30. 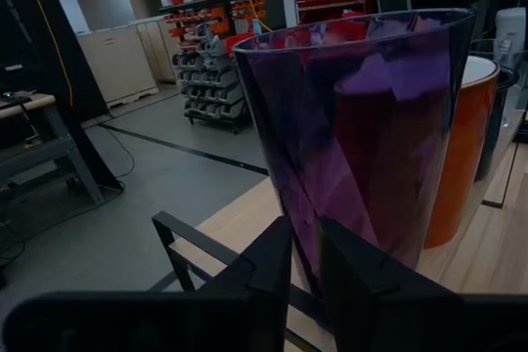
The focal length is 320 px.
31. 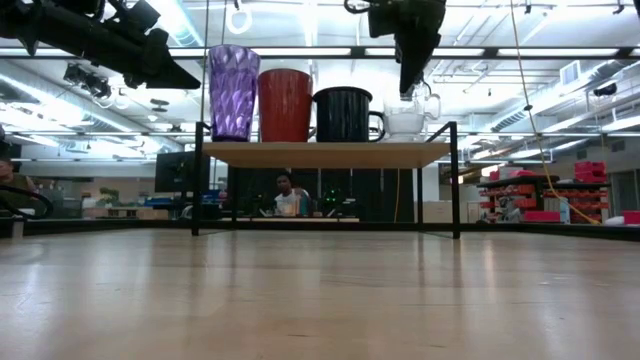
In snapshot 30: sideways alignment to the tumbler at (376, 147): 0.9 inches right.
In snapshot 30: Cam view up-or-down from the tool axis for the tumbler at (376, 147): Up.
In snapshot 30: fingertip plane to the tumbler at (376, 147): 0.3 inches.
